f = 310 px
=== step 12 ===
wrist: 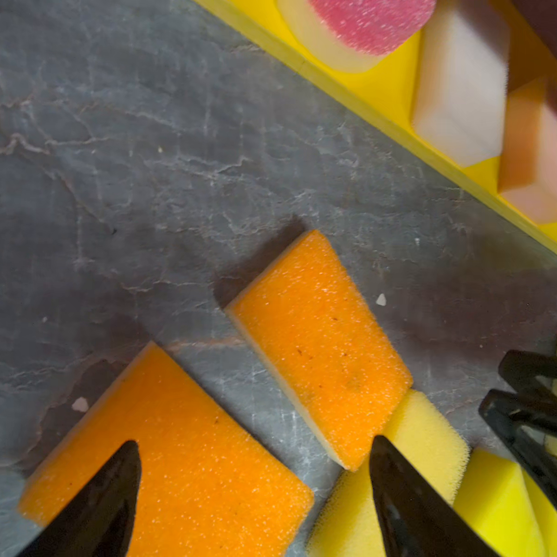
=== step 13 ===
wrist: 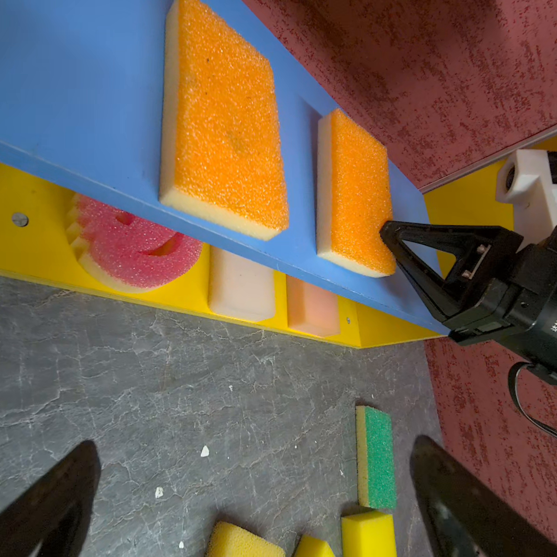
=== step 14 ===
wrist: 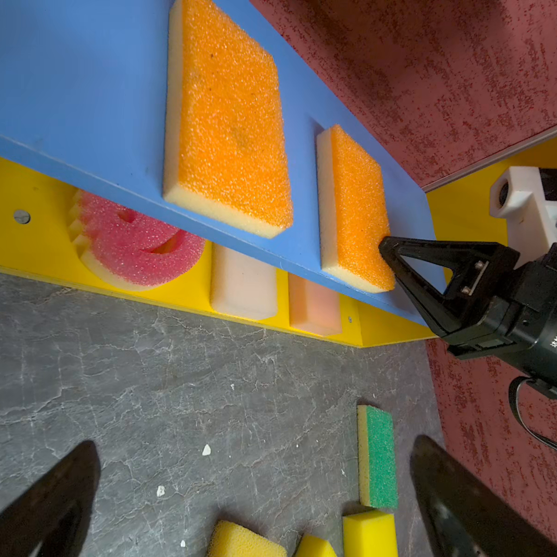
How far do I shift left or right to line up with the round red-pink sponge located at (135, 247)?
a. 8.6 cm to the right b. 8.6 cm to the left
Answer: b.
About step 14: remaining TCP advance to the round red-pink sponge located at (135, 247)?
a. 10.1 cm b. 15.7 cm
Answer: b.
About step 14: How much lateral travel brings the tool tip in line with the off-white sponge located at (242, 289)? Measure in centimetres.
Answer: 0.9 cm to the left
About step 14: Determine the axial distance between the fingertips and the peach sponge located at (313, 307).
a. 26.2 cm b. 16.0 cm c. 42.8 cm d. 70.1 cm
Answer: a.
